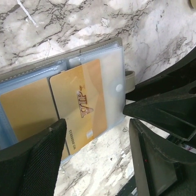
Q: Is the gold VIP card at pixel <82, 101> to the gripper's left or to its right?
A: Left.
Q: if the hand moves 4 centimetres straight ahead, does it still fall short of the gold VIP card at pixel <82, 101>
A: No.
